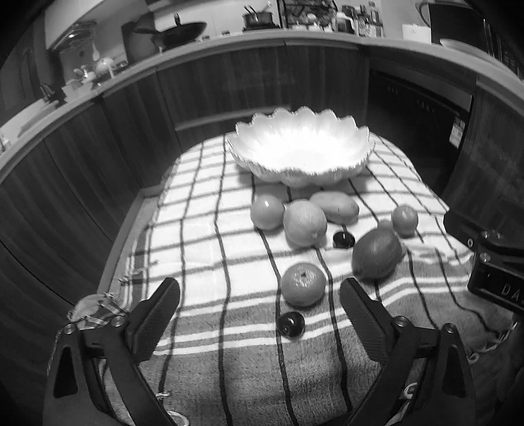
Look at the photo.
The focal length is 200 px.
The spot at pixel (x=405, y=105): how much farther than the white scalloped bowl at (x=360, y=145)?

The additional distance from the camera to the spot at pixel (x=405, y=105), beyond the white scalloped bowl at (x=360, y=145), is 165 millimeters.

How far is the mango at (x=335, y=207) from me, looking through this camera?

The distance from the camera to the mango at (x=335, y=207) is 264 millimeters.

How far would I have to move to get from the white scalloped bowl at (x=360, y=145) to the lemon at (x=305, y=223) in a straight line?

Measured in 3D, the distance from the white scalloped bowl at (x=360, y=145) to the lemon at (x=305, y=223) is 249 millimeters.

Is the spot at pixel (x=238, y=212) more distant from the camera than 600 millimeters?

no

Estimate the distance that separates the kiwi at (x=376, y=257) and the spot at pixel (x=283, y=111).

Measured point to point, the kiwi at (x=376, y=257) and the spot at pixel (x=283, y=111) are 414 millimeters apart.

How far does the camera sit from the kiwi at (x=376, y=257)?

The kiwi at (x=376, y=257) sits 187 millimeters from the camera.

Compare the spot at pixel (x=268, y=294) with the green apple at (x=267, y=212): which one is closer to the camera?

Of the two, the spot at pixel (x=268, y=294) and the green apple at (x=267, y=212), the one nearest the camera is the spot at pixel (x=268, y=294).

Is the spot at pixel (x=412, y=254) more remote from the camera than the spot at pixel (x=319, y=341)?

yes

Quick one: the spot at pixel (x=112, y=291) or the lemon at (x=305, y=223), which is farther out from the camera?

In terms of distance to the camera, between the lemon at (x=305, y=223) and the spot at pixel (x=112, y=291) the larger belongs to the spot at pixel (x=112, y=291).

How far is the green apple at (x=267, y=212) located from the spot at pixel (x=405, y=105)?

The straight-line distance between the green apple at (x=267, y=212) and the spot at pixel (x=405, y=105) is 732 millimeters.

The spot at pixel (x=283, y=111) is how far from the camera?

From the viewpoint of this photo, the spot at pixel (x=283, y=111) is 445 millimeters away.

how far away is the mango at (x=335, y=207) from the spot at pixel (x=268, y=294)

From the spot at pixel (x=268, y=294) to the mango at (x=335, y=207) it is 146 millimeters.

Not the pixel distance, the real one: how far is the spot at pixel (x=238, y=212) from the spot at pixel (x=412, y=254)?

The direct distance between the spot at pixel (x=238, y=212) and the spot at pixel (x=412, y=254) works out to 273 millimeters.

